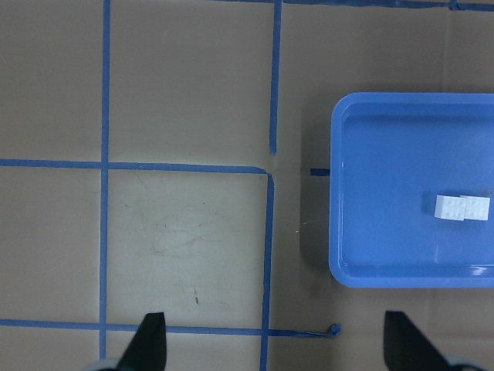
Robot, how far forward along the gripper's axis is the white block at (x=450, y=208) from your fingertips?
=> 0.342 m
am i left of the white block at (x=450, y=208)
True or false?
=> True
